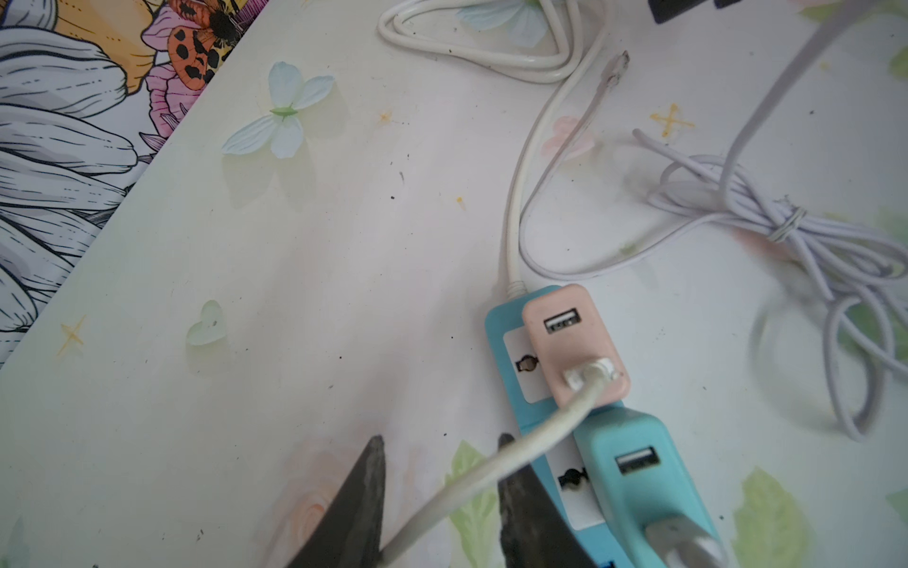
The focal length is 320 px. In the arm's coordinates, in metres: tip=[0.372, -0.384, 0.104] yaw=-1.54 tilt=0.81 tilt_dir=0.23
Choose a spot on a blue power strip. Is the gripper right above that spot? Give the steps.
Blue power strip: pixel (502, 334)
Spot straight below the gripper: (479, 421)
Gap right in the picture ≈ 0.016 m
Gap up in the picture ≈ 0.043 m
Picture right, in the arm's axes = (cos(yaw), sin(yaw)) = (cos(-1.54), sin(-1.54)) = (0.031, -1.000)
Picture up, in the arm's axes = (-sin(yaw), cos(yaw)) = (1.000, 0.031)
Move = gap right × picture right + gap up × picture up = 0.016 × (0.031, -1.000) + 0.043 × (1.000, 0.031) = (0.043, -0.015) m
New position = tip + move = (0.372, -0.384) + (0.043, -0.015) = (0.415, -0.399) m
Length of the move = √(0.043² + (-0.015)²) = 0.046 m
Lined up (within 0.02 m)? 0.046 ≥ 0.02, so no
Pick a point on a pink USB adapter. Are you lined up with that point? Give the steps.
Pink USB adapter: pixel (572, 344)
Spot straight below the gripper: (479, 421)
Gap right in the picture ≈ 0.044 m
Gap up in the picture ≈ 0.032 m
Picture right, in the arm's axes = (cos(yaw), sin(yaw)) = (cos(-1.54), sin(-1.54)) = (0.031, -1.000)
Picture up, in the arm's axes = (-sin(yaw), cos(yaw)) = (1.000, 0.031)
Move = gap right × picture right + gap up × picture up = 0.044 × (0.031, -1.000) + 0.032 × (1.000, 0.031) = (0.033, -0.043) m
New position = tip + move = (0.372, -0.384) + (0.033, -0.043) = (0.405, -0.427) m
Length of the move = √(0.033² + (-0.043)²) = 0.054 m
Lined up (within 0.02 m)? 0.054 ≥ 0.02, so no
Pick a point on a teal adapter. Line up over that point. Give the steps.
Teal adapter: pixel (634, 472)
Spot straight below the gripper: (479, 421)
Gap right in the picture ≈ 0.058 m
Gap up in the picture ≈ -0.007 m
Picture right, in the arm's axes = (cos(yaw), sin(yaw)) = (cos(-1.54), sin(-1.54)) = (0.031, -1.000)
Picture up, in the arm's axes = (-sin(yaw), cos(yaw)) = (1.000, 0.031)
Move = gap right × picture right + gap up × picture up = 0.058 × (0.031, -1.000) + (-0.007) × (1.000, 0.031) = (-0.005, -0.058) m
New position = tip + move = (0.372, -0.384) + (-0.005, -0.058) = (0.367, -0.442) m
Length of the move = √((-0.005)² + (-0.058)²) = 0.058 m
Lined up to begin with (within 0.02 m)? 0.058 ≥ 0.02, so no
